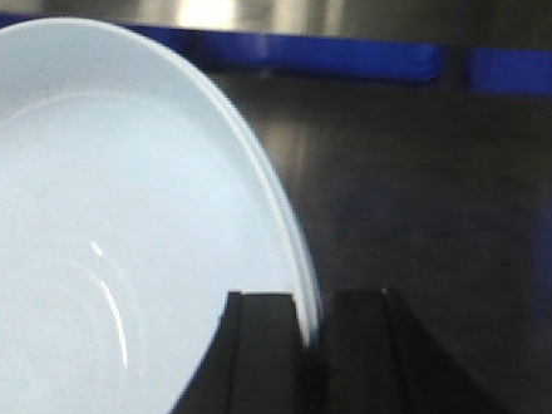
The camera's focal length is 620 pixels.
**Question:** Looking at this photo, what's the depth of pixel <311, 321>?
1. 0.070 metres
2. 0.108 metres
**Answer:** 2

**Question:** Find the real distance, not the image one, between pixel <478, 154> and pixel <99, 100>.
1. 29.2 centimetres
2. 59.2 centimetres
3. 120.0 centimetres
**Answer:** 1

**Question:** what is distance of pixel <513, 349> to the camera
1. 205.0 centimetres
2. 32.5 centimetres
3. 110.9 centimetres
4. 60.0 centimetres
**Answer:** 2

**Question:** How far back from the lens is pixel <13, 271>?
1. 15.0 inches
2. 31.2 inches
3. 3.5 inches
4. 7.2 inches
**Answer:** 4

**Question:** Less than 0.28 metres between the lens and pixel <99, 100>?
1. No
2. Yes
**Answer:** 2

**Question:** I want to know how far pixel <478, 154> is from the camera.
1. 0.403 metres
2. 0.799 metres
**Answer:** 1

